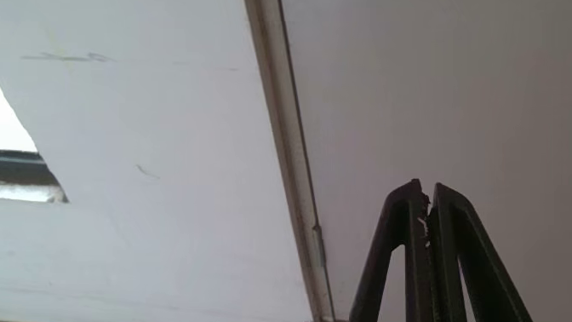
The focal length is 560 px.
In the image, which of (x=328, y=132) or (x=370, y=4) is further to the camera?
(x=328, y=132)

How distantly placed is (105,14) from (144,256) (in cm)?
50.2

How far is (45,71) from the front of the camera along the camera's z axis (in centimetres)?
87.9

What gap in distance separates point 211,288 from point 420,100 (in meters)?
0.605

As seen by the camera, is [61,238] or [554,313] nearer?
[554,313]

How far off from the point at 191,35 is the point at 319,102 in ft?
0.626

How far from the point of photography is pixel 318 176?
0.909m

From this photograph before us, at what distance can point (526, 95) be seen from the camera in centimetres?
70.9

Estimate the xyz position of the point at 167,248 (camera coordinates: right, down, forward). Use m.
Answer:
(-0.216, 0.166, 1.085)

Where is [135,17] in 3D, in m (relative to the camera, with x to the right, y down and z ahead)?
(-0.184, -0.179, 0.773)

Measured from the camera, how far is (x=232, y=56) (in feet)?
2.527

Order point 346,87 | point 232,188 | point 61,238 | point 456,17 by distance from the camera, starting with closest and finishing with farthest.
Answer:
point 456,17 < point 346,87 < point 232,188 < point 61,238

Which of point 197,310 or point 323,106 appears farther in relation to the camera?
point 197,310

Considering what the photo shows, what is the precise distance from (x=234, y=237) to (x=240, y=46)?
0.381 metres

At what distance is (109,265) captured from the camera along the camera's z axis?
1.171m

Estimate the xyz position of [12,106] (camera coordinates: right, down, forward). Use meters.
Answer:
(-0.408, -0.079, 0.943)

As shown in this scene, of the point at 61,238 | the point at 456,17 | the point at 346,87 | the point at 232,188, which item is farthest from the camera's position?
the point at 61,238

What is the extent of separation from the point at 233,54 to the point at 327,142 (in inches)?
7.53

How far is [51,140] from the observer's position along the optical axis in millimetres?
973

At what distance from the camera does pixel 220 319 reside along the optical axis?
1205 mm

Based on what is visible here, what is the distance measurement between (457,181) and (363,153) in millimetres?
150

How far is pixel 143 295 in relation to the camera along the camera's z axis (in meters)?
1.220

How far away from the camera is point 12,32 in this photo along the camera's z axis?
33.45 inches
